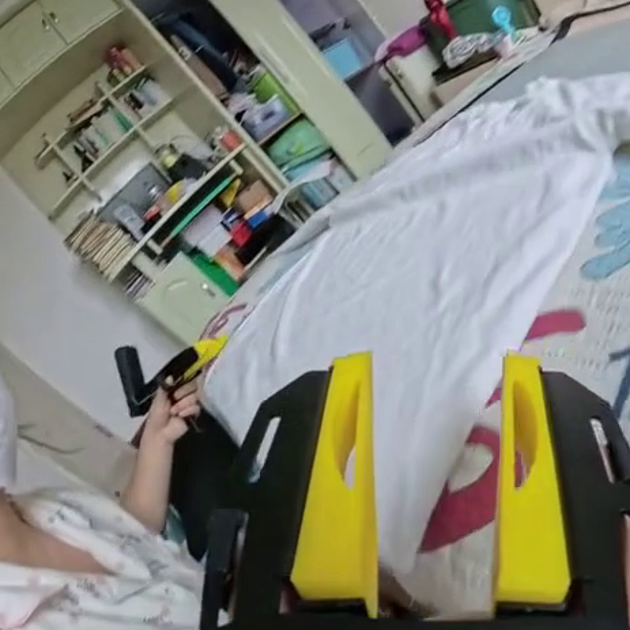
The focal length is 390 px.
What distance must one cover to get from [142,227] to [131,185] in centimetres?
49.9

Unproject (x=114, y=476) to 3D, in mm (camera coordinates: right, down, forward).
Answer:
(-1687, 1204, 2848)

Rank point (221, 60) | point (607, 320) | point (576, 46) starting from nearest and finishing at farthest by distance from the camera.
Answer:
point (607, 320) → point (576, 46) → point (221, 60)

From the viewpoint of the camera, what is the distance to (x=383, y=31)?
3.116 meters

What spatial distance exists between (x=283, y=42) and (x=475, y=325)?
376.6 cm

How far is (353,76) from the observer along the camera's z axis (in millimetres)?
3536

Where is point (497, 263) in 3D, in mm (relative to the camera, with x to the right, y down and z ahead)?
(176, -55, 352)

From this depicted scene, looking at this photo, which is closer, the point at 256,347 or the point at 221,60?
the point at 256,347

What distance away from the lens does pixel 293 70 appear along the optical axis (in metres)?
3.197

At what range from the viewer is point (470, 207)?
0.473 m

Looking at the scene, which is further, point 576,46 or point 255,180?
point 255,180

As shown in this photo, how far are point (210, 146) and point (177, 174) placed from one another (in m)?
0.377

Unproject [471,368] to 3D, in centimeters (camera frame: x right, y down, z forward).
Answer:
(12.6, 4.2, 29.4)

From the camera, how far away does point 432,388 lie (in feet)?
1.017

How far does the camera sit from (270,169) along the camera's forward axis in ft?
10.697

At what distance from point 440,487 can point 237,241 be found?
3.522m

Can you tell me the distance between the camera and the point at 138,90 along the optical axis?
324.2 cm

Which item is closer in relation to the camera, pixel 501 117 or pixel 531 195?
pixel 531 195

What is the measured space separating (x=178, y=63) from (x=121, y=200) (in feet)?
3.930

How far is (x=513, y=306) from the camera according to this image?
301 mm

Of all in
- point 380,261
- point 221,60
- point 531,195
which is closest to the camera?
point 531,195

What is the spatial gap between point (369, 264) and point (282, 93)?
328.7cm

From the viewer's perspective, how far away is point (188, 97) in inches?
124.42
